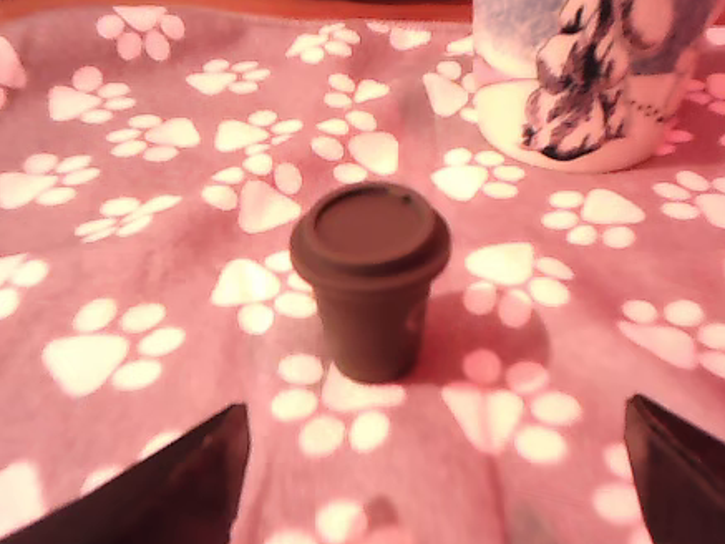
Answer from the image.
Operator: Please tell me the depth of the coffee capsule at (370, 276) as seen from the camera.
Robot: About 157 millimetres.
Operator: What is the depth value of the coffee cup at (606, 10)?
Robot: About 214 millimetres.
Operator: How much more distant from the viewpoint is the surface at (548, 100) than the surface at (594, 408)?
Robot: About 64 millimetres.
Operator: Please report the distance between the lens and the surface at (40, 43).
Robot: About 300 millimetres.
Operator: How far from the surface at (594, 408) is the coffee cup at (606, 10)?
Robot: About 116 millimetres.
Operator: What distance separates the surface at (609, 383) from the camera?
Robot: About 180 millimetres.
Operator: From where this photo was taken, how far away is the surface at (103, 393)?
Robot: About 186 millimetres.
